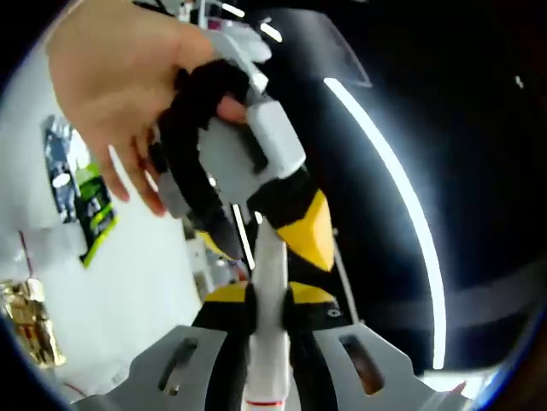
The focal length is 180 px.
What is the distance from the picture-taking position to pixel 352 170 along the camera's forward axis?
7.891ft

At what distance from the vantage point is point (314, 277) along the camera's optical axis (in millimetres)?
3259

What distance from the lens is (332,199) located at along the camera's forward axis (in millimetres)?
2813

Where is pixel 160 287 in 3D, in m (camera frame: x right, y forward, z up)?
(-0.260, 0.339, -0.194)

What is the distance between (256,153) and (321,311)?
8.4cm

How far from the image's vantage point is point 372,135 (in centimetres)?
159.2

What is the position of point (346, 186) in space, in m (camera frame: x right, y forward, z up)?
(1.128, 2.536, 0.275)

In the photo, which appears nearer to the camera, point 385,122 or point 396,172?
point 396,172

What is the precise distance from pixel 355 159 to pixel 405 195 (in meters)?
1.135

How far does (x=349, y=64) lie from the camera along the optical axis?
1.898 feet

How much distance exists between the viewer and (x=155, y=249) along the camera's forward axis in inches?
15.44

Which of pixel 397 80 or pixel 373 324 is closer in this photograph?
pixel 397 80

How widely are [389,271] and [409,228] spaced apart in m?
0.650

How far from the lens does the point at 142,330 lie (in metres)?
0.175

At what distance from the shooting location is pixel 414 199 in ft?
4.233

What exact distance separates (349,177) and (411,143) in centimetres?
108.3

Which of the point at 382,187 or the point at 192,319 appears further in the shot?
the point at 382,187

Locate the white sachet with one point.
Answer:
(268, 282)
